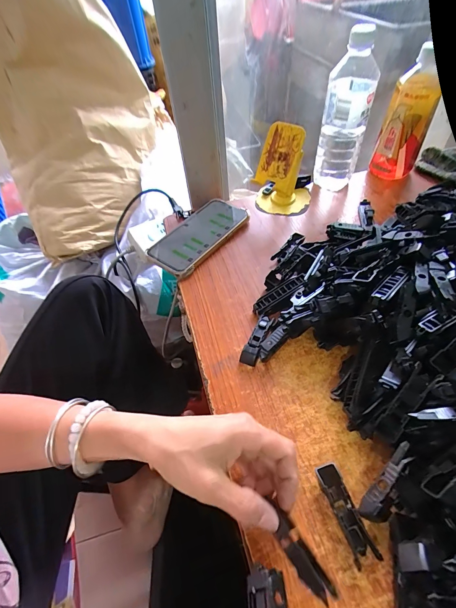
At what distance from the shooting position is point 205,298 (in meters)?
0.406

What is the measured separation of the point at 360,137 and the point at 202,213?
28.8 cm

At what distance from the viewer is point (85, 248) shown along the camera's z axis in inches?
24.43

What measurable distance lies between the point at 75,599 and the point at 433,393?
57.3 centimetres

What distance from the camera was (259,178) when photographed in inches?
18.95

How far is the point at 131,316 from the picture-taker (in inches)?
18.20

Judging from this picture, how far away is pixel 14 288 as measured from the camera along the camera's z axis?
0.626m

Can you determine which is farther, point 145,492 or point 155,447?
point 145,492

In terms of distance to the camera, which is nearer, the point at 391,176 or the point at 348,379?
the point at 348,379

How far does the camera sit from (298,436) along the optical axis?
0.286 meters

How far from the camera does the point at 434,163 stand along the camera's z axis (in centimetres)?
55.8

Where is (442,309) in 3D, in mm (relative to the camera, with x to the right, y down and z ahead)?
(201, 6, 282)

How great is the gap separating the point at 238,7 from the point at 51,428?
2.128 ft

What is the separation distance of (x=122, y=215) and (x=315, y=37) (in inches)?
18.29

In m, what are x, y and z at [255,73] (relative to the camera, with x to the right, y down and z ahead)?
(0.044, -0.363, 0.475)

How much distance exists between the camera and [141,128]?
646 mm

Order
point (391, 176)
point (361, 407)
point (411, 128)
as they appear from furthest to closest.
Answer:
point (391, 176), point (411, 128), point (361, 407)

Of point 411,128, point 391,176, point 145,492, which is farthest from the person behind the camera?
point 391,176

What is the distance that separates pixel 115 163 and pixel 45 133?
16.1cm

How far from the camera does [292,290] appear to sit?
37.0cm

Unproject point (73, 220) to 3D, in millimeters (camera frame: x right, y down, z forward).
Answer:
(-318, -173, 619)

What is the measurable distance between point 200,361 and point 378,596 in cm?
23.5

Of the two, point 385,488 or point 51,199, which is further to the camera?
point 51,199
